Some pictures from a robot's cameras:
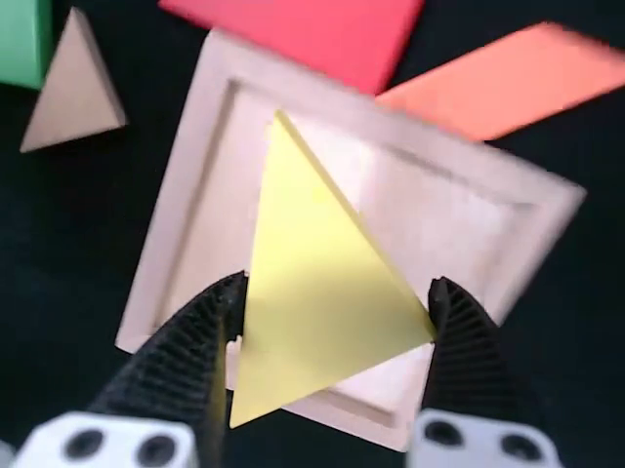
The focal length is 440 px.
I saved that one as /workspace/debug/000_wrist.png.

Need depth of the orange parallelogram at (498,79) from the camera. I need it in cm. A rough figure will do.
~13 cm.

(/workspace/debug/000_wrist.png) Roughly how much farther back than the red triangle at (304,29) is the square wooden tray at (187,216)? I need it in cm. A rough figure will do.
~2 cm.

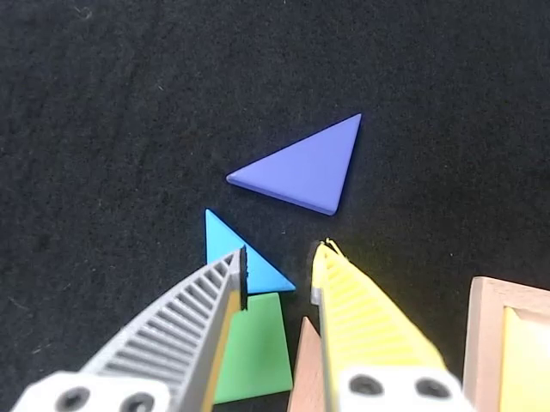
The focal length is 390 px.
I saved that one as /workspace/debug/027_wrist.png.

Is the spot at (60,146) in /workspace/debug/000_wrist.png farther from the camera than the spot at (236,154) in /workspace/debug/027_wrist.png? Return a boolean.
False

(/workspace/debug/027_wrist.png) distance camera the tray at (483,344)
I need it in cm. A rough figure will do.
~16 cm.

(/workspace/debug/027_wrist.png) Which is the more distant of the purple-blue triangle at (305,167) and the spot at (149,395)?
The purple-blue triangle at (305,167).

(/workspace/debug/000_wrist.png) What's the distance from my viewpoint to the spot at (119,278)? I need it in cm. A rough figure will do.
~16 cm.

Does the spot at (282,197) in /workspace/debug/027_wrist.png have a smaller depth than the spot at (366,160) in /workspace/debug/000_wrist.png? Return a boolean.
False

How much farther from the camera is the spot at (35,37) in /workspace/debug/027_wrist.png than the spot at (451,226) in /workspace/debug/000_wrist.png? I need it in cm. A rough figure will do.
3 cm.

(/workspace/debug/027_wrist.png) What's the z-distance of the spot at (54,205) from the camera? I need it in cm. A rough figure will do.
~16 cm.

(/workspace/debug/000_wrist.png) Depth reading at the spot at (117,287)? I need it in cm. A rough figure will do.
~16 cm.

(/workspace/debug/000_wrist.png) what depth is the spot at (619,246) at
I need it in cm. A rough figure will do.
~15 cm.

